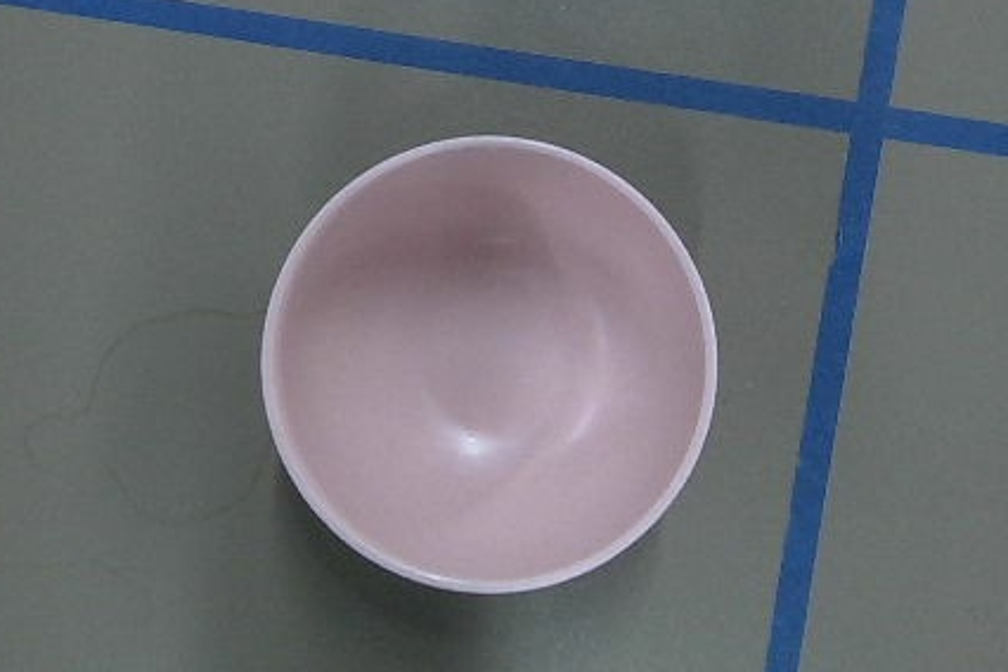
Does the bowl at [488, 363] surpass 0.19 metres in width? Return a boolean. Answer: False
the depth at the bowl at [488, 363]? Answer in meters. A rough figure will do. Answer: The bowl at [488, 363] appears at a camera distance of 0.35 metres.
